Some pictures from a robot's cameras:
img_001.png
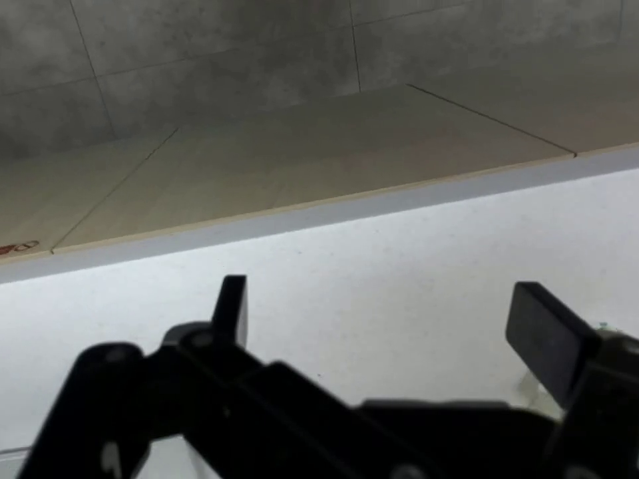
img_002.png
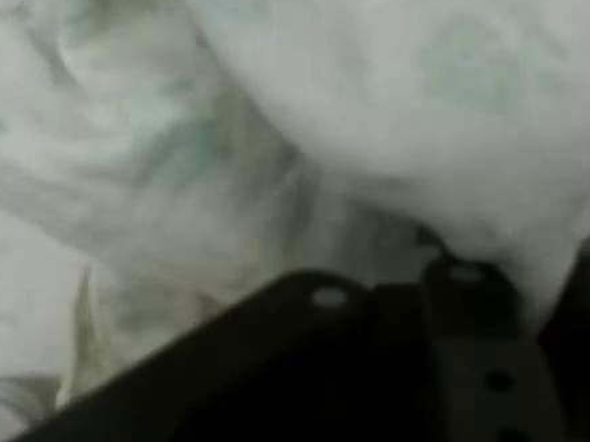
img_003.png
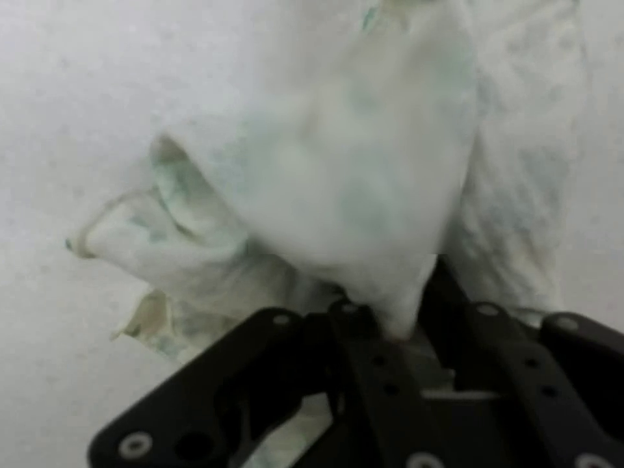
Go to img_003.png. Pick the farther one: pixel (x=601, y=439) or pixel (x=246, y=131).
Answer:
Comparing how far pixel (x=601, y=439) and pixel (x=246, y=131) are from the camera, the farther is pixel (x=246, y=131).
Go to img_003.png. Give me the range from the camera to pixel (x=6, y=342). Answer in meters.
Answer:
The z-distance from the camera to pixel (x=6, y=342) is 0.180 m.
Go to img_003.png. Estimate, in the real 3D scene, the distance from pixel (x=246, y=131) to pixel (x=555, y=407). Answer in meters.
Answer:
The real-world distance between pixel (x=246, y=131) and pixel (x=555, y=407) is approximately 0.110 m.
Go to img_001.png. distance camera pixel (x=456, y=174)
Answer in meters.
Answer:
From where the picture was taken, pixel (x=456, y=174) is about 0.422 m away.
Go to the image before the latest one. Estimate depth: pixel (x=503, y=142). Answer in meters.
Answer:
Pixel (x=503, y=142) is at a depth of 0.136 m.
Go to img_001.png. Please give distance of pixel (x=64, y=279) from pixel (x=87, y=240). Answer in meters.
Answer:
The actual distance between pixel (x=64, y=279) and pixel (x=87, y=240) is close to 0.097 m.
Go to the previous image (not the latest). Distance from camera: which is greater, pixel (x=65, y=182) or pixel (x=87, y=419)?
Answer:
Measured from the camera, the farther of pixel (x=65, y=182) and pixel (x=87, y=419) is pixel (x=65, y=182).
